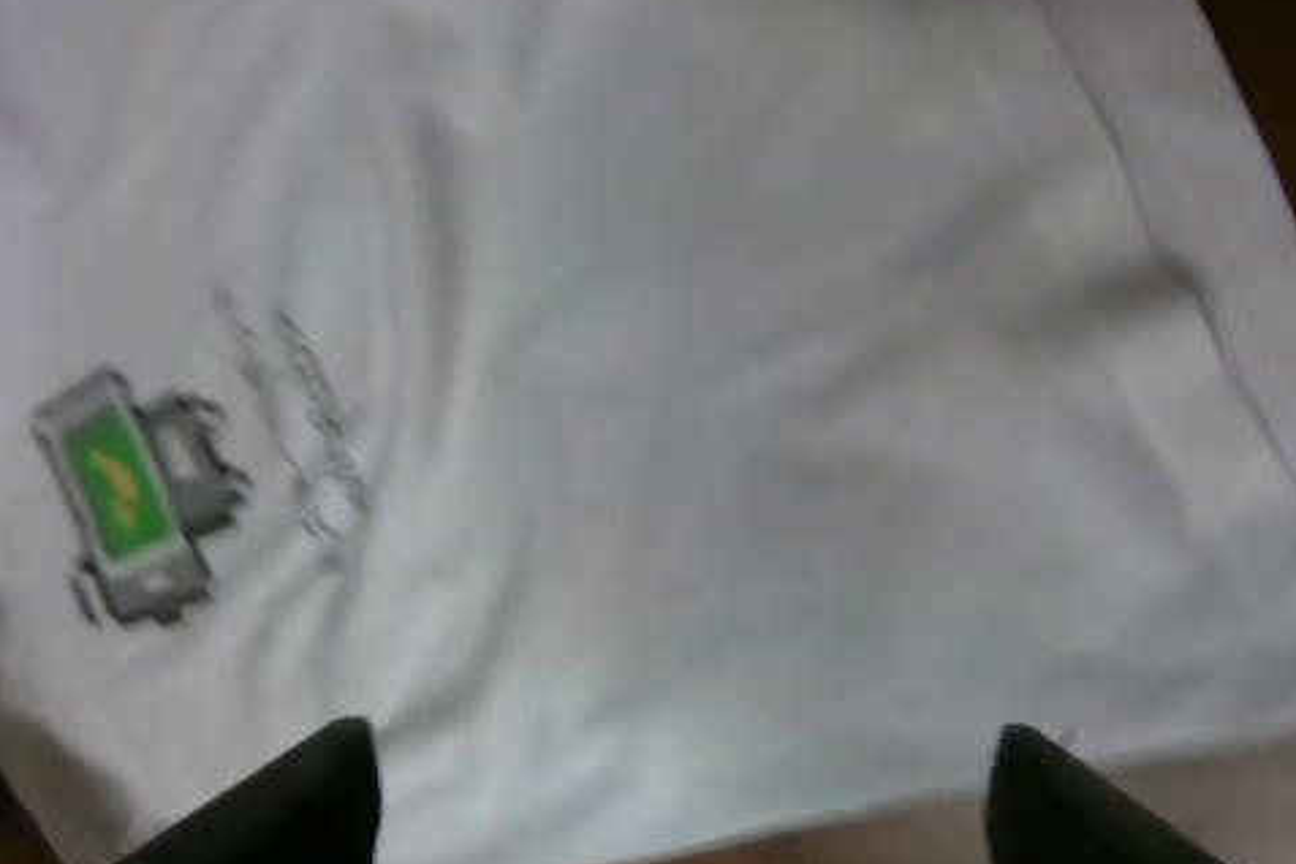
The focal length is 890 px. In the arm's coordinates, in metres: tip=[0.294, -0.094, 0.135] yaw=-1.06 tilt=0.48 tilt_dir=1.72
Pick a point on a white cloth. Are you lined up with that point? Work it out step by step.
White cloth: pixel (672, 300)
Where the gripper would land: (943, 469)
Offset right in the image ≈ -0.076 m
Offset up in the image ≈ 0.039 m
Image right, in the arm's axes = (cos(yaw), sin(yaw)) = (cos(-1.06), sin(-1.06)) = (0.489, -0.872)
Image up, in the arm's axes = (-sin(yaw), cos(yaw)) = (0.872, 0.489)
Move = offset right × image right + offset up × image up = -0.076 × (0.489, -0.872) + 0.039 × (0.872, 0.489) = (-0.003, 0.085) m
Goal = tip + move = (0.294, -0.094) + (-0.003, 0.085) = (0.291, -0.009) m
Distance to move = √((-0.003)² + 0.085²) = 0.085 m
Lined up (within 0.02 m)? 0.085 ≥ 0.02, so no
